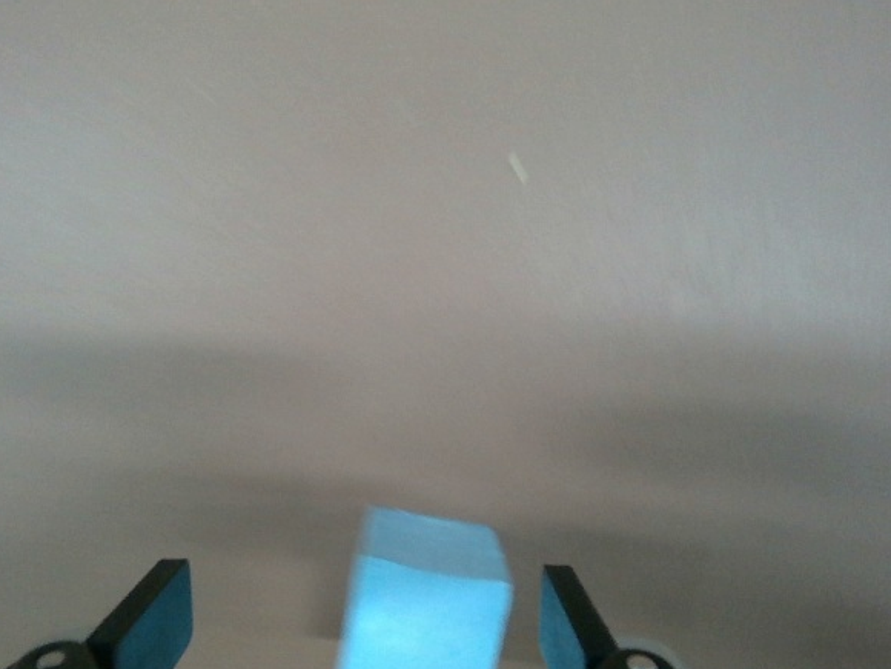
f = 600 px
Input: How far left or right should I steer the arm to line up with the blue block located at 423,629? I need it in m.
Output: Estimate: 0.017 metres to the right.
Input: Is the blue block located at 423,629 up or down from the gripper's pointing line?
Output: The gripper should go down.
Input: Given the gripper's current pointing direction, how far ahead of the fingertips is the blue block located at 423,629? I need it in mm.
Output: 31 millimetres from the fingertips.
